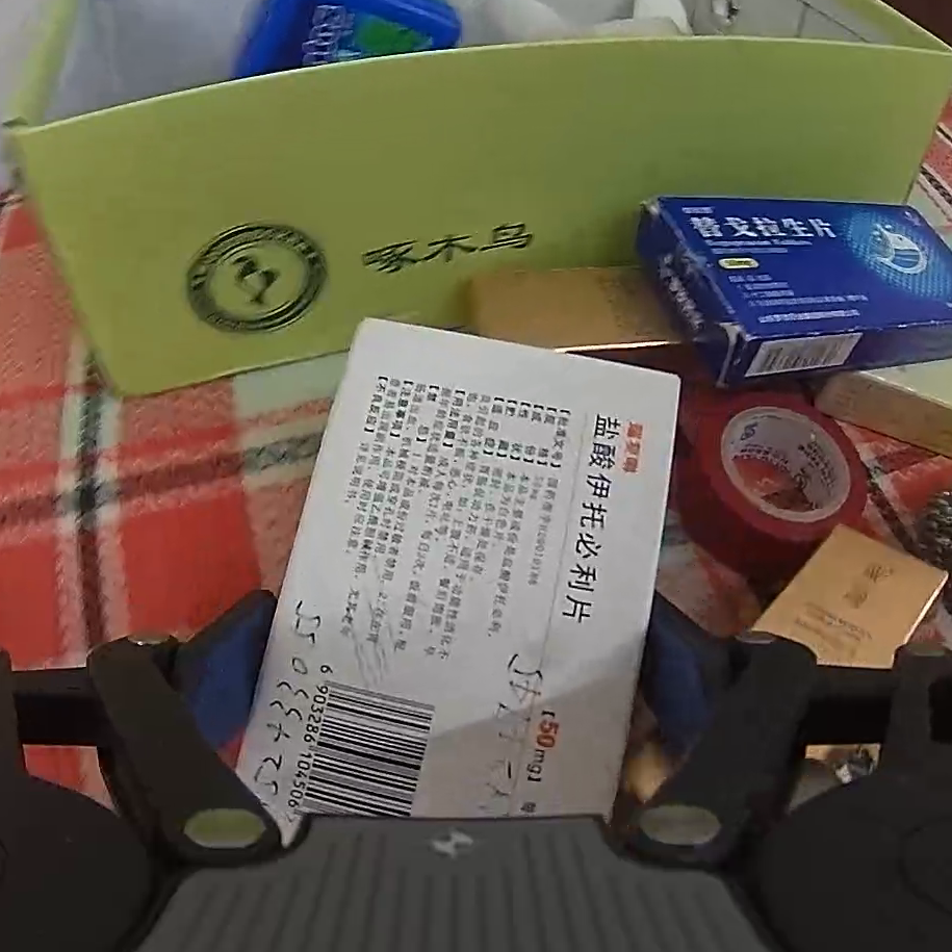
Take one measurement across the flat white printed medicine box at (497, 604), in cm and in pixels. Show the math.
Physical span ~ 6.4 cm
Endpoints: (288, 564), (645, 633)
Span in the image = sqrt((645 - 288)**2 + (633 - 564)**2) = 364 px
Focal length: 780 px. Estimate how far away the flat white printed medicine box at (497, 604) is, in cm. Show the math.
Distance = focal length * physical span / span in the image = 780 * 6.4 / 364 = 13.7 cm
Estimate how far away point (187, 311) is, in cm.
18.6
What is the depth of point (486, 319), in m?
0.20
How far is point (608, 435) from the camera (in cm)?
14.4
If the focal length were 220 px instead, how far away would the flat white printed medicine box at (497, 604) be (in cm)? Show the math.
Distance = focal length * physical span / span in the image = 220 * 6.4 / 364 = 3.9 cm
